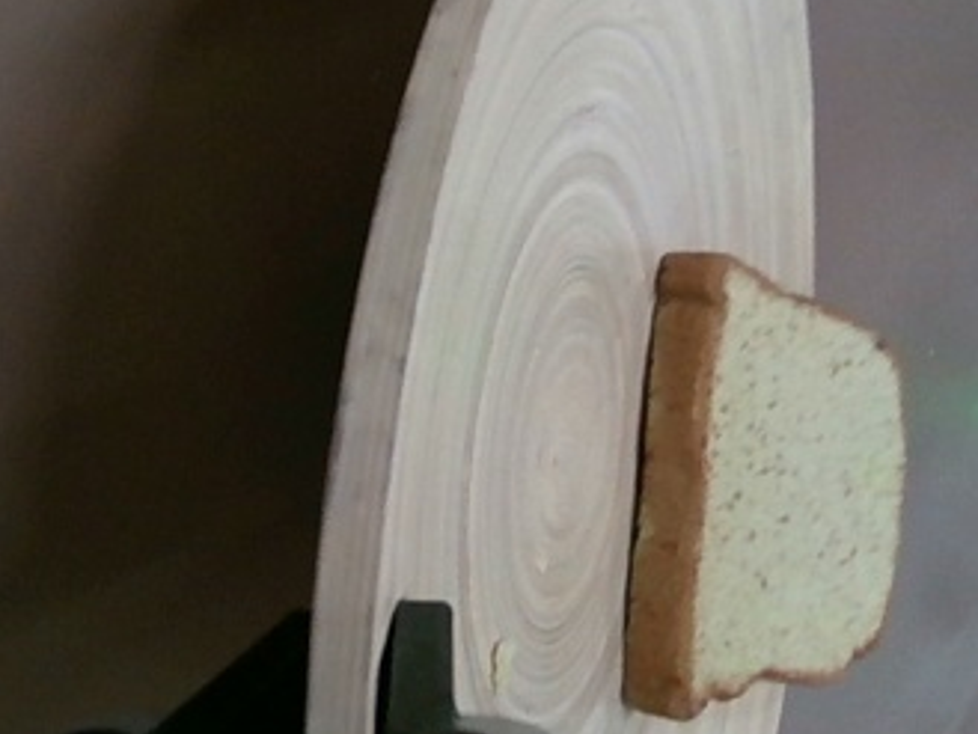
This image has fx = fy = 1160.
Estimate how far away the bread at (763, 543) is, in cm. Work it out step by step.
Physical span ~ 9.1 cm
Endpoints: (751, 688), (786, 292)
Apparent span = sqrt((786 - 751)**2 + (688 - 292)**2) = 398 px
Distance from the camera = focal length * physical span / apparent span = 1160 * 9.1 / 398 = 26.5 cm
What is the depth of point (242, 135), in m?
0.207
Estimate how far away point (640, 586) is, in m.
0.246
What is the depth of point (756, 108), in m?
0.284
